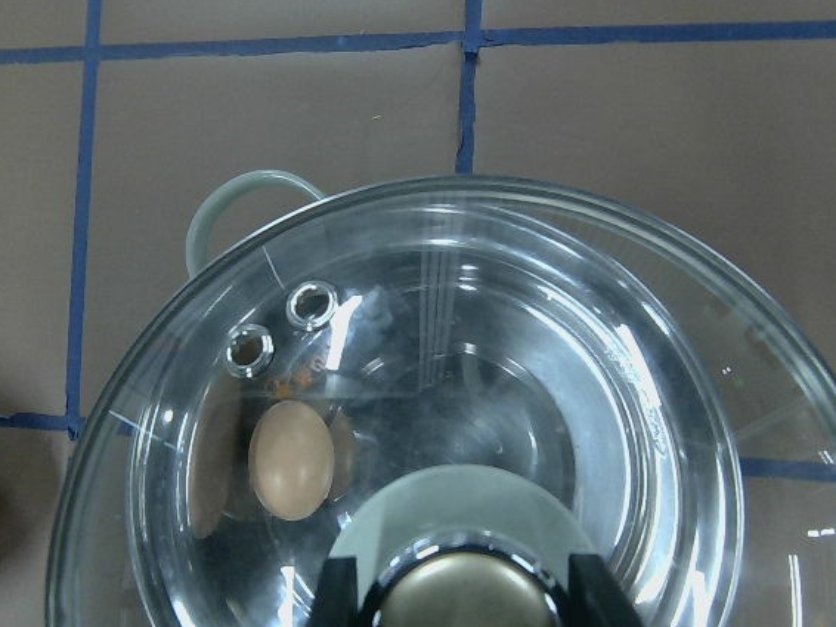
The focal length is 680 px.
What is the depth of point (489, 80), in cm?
39.6
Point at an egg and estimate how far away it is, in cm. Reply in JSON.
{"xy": [291, 457], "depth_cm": 28.7}
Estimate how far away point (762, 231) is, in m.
0.369
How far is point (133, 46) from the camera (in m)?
0.432
